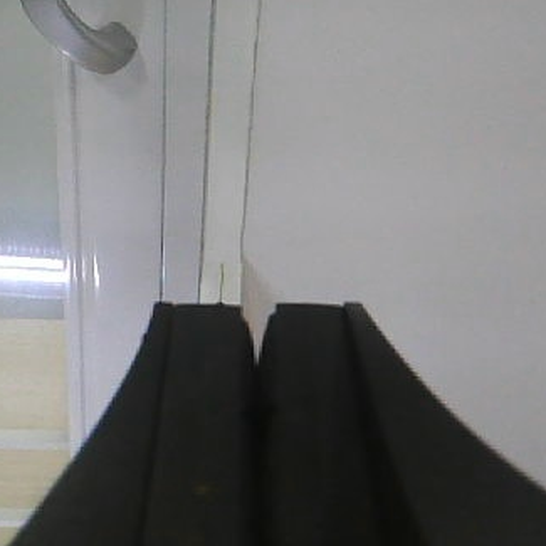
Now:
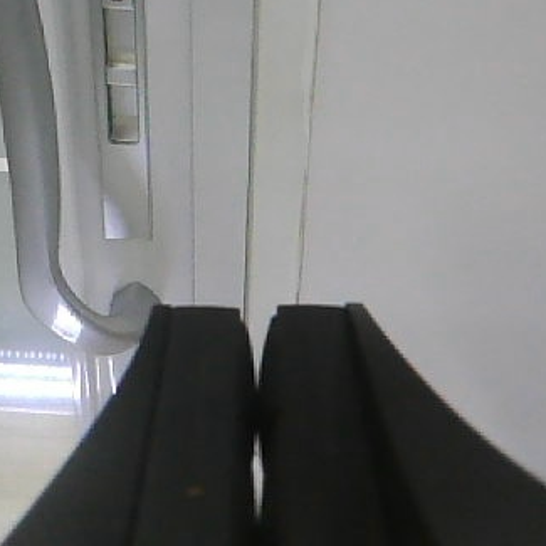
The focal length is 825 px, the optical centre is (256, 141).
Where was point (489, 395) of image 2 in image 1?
[421, 145]
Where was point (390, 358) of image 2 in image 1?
on the gripper
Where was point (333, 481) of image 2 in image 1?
on the gripper
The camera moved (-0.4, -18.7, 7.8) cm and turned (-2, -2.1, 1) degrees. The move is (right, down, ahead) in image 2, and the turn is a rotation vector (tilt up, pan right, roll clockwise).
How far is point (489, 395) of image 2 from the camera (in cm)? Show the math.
Same point in image 1: (421, 145)
Lens distortion: small
Corrected for the turn = (421, 145) rotated by (2, 2.1, -1) degrees = (453, 113)
Disparity in y = 113 - 395 = -282 px
Pixels from centre = 113 - 141 = -28 px
Depth = (focal length * move down - pixels from centre * move ahead) / disparity = (825 * (-18.7) - (-28) * 7.8) / (-282) = (-15427.5 - (-218.4)) / (-282) = -15209.1 / (-282) = 53.9 cm
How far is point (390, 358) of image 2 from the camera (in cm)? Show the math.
Same point in image 1: it moves with the camera, so can't triangulate
Depth by eye ≈ 10.0 cm
